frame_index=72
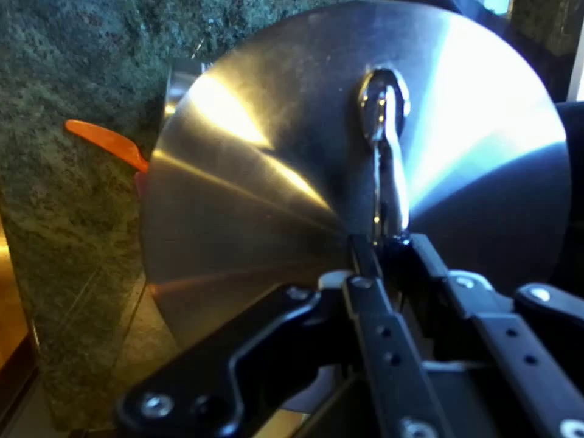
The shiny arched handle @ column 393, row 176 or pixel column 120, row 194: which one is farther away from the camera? pixel column 120, row 194
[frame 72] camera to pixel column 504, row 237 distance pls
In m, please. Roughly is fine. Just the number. 0.19
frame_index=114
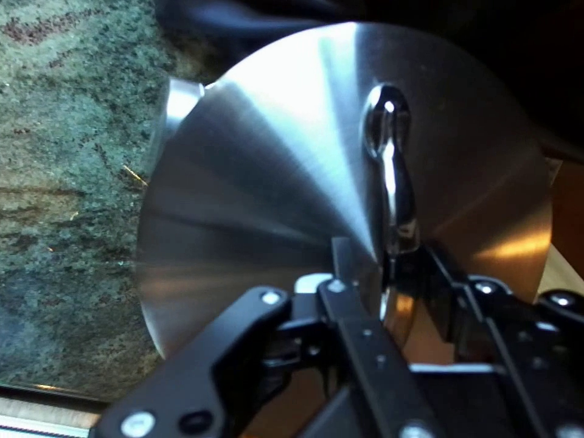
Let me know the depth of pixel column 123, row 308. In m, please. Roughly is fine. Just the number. 0.51
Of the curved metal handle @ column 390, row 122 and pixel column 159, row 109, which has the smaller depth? curved metal handle @ column 390, row 122
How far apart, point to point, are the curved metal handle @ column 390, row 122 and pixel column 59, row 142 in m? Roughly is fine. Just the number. 0.40
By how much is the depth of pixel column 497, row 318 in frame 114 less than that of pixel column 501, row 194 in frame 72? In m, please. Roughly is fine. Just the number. 0.09
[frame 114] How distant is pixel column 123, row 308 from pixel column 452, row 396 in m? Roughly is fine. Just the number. 0.48
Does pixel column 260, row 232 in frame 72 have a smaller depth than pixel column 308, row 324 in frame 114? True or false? false
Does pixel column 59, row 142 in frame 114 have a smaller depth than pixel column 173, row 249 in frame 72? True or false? false
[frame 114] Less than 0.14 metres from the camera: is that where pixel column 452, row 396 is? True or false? true
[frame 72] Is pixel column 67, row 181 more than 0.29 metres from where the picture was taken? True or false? true
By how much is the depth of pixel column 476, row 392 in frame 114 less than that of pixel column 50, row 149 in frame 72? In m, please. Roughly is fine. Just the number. 0.39
